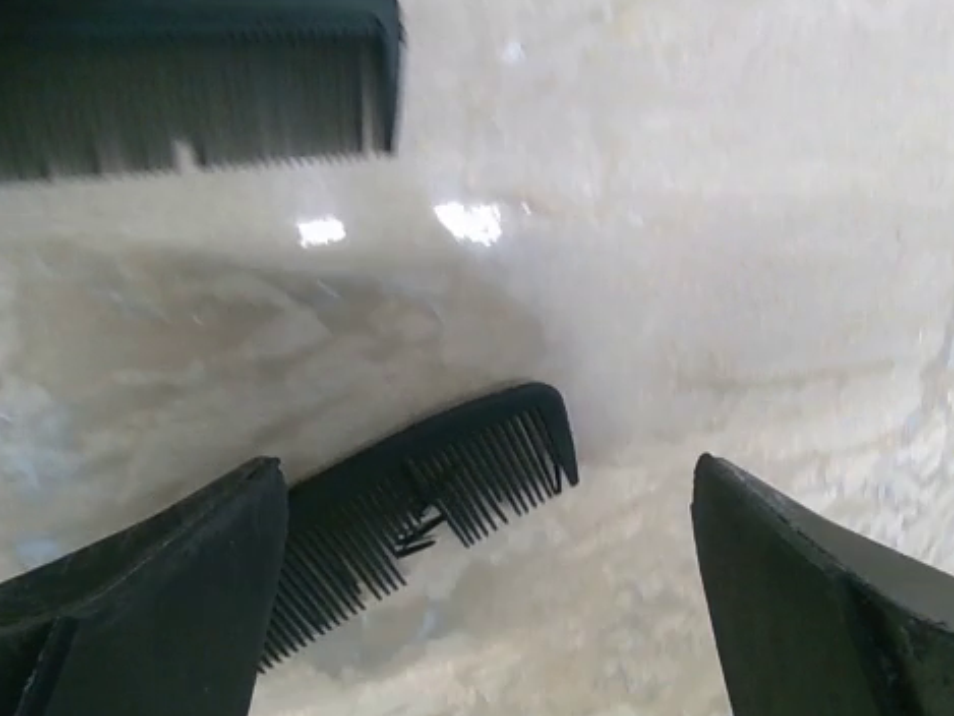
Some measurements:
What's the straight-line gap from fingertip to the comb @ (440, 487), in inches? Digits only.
0.9
